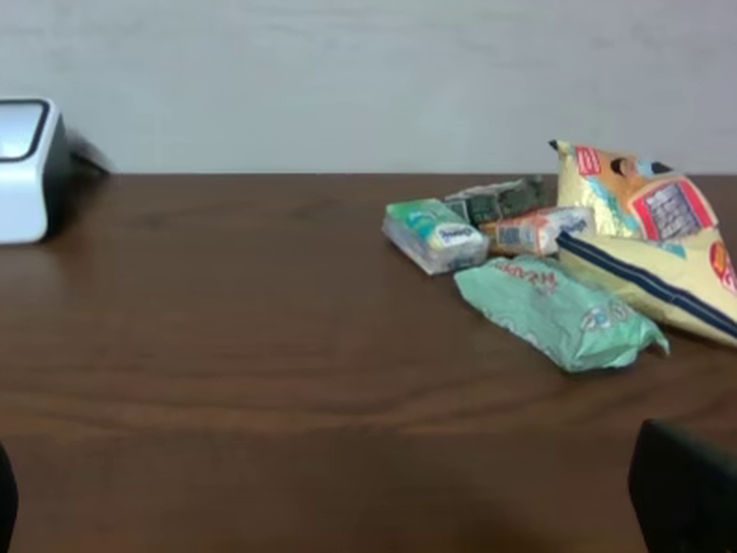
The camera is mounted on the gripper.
Is the green packet narrow enough for a 1 in grip?
[1] Yes
[2] No
Answer:
2
To get the yellow snack bag seen at [674, 278] to the horizontal middle of the wrist-camera image, which way does it need to be moved sideways?
[1] right
[2] left
Answer:
2
